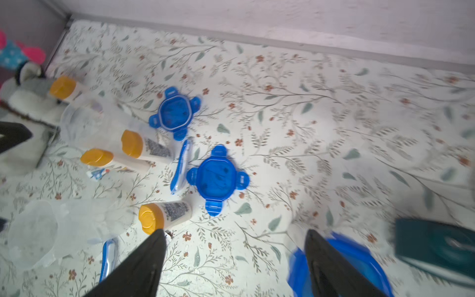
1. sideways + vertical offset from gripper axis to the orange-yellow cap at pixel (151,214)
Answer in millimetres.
117 mm to the left, 92 mm down
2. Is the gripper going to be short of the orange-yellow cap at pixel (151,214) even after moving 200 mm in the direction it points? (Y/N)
N
